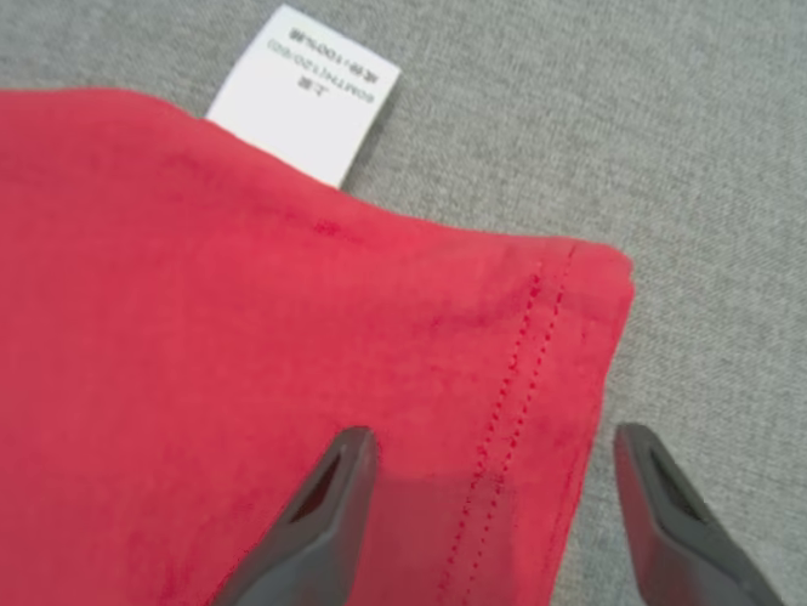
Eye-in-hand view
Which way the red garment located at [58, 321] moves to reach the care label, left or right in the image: right.
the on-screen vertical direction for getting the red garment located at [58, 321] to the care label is up
